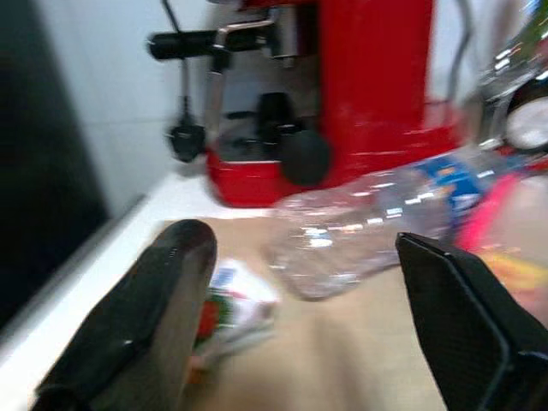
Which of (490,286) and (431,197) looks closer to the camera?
(490,286)

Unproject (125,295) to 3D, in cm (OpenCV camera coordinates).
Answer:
(-2.8, 1.7, 6.3)

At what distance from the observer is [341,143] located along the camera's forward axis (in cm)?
31.8

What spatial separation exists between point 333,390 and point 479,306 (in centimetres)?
12.7

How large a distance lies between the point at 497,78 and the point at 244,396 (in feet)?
1.30

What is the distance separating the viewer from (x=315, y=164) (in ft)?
1.01

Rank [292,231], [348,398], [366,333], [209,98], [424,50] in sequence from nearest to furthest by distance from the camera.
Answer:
[348,398], [366,333], [292,231], [424,50], [209,98]

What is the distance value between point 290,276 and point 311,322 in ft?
0.11

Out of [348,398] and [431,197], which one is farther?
[431,197]

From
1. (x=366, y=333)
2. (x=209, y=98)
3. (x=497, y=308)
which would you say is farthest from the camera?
(x=209, y=98)

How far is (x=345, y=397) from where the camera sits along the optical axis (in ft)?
0.54

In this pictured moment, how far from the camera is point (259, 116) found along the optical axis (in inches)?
17.95

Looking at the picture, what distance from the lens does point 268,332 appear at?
20.4cm

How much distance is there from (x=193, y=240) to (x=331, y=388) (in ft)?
0.42

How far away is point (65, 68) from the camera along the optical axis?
53.5 cm

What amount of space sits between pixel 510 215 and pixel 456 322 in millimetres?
164

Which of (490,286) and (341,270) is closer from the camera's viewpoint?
(490,286)

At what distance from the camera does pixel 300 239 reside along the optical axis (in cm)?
22.6

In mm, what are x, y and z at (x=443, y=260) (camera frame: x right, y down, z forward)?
(37, 13, 77)

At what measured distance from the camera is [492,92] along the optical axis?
382 millimetres

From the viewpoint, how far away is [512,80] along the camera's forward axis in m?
0.37

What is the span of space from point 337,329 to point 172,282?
0.16 meters

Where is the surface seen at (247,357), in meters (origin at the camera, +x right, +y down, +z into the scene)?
(-0.016, 0.084, 0.189)
